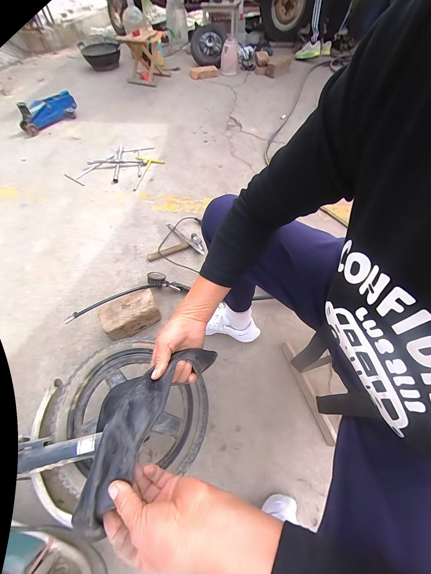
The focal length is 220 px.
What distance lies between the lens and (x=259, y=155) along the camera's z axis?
55.71 inches

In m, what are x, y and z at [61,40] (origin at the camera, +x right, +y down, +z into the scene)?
(-1.107, -1.764, 1.585)

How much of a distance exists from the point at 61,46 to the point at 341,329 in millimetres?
2620

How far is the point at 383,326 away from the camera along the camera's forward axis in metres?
0.195

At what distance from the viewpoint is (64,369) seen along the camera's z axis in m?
0.754

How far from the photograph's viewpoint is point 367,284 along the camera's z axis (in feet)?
0.665

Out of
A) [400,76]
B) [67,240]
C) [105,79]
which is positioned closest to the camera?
[400,76]

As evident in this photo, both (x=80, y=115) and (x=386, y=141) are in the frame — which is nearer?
(x=386, y=141)

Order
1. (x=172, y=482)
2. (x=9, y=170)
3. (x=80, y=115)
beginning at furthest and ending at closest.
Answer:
(x=80, y=115), (x=9, y=170), (x=172, y=482)

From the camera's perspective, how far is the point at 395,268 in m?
0.174

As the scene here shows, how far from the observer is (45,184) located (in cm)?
116.8

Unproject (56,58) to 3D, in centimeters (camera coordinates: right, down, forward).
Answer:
(-119.9, -171.7, 166.5)

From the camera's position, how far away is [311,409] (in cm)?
68.8

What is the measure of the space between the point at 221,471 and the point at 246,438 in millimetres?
108

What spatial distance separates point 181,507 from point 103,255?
3.133 feet

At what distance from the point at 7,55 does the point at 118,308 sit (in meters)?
2.315

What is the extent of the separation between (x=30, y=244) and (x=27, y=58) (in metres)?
1.797

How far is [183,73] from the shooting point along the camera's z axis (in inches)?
81.11

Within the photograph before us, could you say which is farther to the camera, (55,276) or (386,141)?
(55,276)

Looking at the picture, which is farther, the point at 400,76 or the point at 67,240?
the point at 67,240

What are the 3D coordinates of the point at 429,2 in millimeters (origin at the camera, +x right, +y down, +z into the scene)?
(128, -170, 132)

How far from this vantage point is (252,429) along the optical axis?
26.35 inches

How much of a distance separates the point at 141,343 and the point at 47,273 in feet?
2.119
